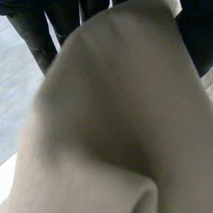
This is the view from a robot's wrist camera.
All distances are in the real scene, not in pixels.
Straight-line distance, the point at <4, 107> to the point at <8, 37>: twenty-two centimetres.
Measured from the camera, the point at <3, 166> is sixty-two centimetres away.
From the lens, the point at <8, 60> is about fifty-nine centimetres away.
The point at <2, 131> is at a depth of sixty-three centimetres.
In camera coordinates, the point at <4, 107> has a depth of sixty-two centimetres.
